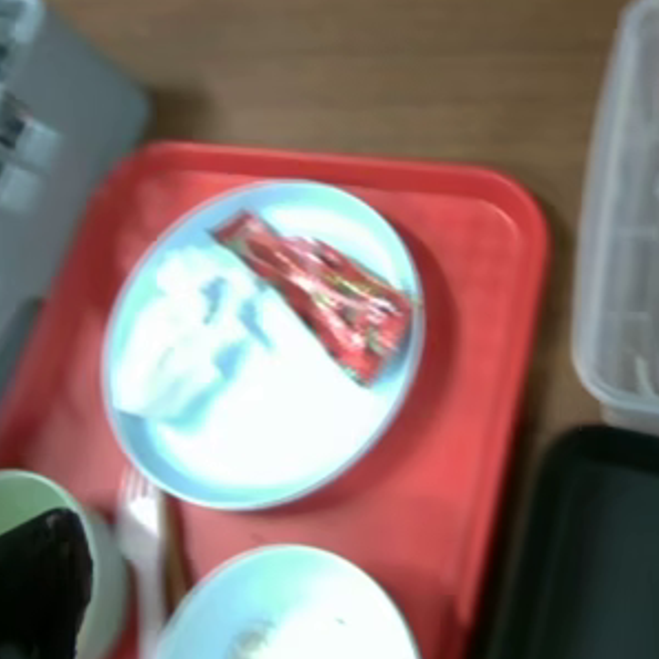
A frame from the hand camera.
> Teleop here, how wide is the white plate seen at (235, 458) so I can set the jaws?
About 18.3 cm.
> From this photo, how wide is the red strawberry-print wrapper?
About 4.1 cm.
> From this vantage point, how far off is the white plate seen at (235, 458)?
About 37.9 cm.
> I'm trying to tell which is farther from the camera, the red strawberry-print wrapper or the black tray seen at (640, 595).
The red strawberry-print wrapper.
